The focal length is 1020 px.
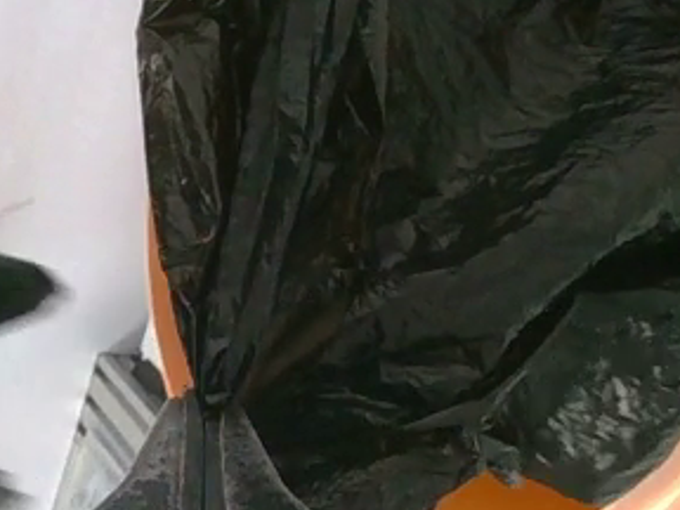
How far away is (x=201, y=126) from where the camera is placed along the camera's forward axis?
0.484 feet

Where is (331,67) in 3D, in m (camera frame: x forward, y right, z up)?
(0.162, -0.002, 0.029)

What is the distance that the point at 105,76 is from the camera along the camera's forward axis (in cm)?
79.9

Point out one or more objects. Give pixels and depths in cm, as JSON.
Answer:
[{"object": "black bag", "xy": [482, 97], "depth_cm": 19.8}]

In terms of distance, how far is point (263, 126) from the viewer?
0.491 ft

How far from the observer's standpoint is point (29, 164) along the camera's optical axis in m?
0.789

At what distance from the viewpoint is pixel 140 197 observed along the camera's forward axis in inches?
33.79

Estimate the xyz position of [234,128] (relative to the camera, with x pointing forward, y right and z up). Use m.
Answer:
(0.148, -0.016, 0.018)

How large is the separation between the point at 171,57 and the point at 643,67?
10.4cm

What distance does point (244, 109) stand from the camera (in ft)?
0.491

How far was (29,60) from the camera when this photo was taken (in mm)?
758

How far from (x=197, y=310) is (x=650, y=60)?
0.117 metres

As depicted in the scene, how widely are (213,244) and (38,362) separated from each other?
771 mm

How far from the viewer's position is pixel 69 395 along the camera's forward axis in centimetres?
89.7
